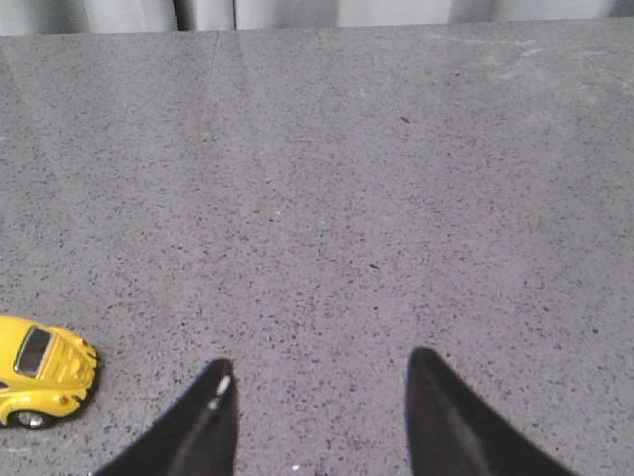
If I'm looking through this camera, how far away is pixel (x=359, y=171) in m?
0.434
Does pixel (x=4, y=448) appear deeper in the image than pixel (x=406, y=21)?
No.
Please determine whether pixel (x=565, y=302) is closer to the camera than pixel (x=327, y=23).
Yes.
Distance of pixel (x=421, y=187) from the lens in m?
0.419
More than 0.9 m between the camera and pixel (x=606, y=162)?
No.
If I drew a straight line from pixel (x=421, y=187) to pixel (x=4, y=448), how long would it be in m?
0.291
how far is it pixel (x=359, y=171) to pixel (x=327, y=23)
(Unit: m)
0.280
